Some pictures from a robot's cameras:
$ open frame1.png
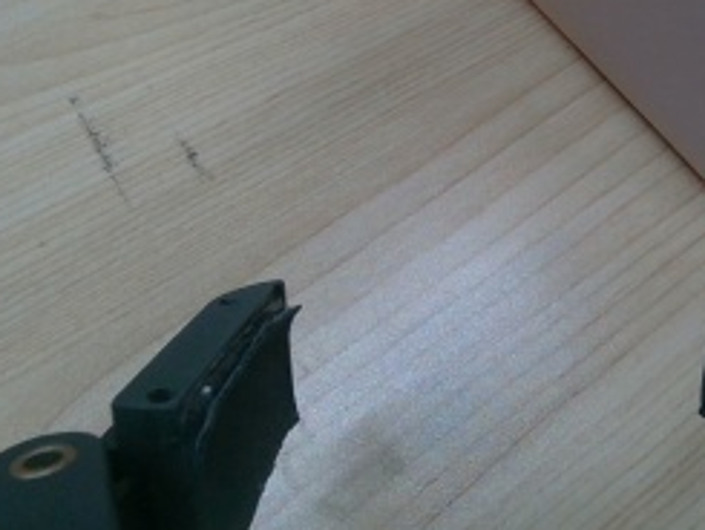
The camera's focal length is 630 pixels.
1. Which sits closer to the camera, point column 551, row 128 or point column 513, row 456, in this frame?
point column 513, row 456
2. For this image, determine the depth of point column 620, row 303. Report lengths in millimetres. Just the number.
152
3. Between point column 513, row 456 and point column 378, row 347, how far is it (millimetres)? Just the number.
42
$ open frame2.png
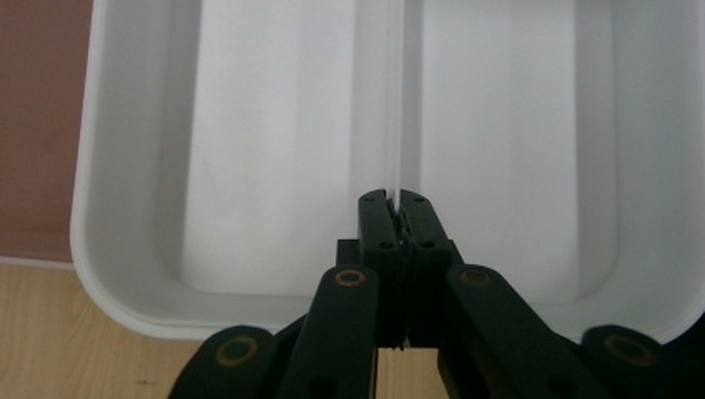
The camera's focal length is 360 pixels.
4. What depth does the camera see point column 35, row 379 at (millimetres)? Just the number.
279
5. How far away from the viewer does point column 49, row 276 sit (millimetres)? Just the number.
284
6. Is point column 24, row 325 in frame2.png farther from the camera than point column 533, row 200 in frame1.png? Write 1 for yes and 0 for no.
1
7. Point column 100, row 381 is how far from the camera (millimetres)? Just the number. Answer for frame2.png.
274
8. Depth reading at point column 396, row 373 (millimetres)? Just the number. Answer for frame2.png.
257
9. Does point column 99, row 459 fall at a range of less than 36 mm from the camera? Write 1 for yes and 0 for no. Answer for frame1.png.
0
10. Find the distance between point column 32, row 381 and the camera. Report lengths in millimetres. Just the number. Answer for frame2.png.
279
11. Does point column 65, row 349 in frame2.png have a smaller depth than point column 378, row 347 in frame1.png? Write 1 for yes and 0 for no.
0
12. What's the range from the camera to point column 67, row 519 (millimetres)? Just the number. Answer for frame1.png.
59
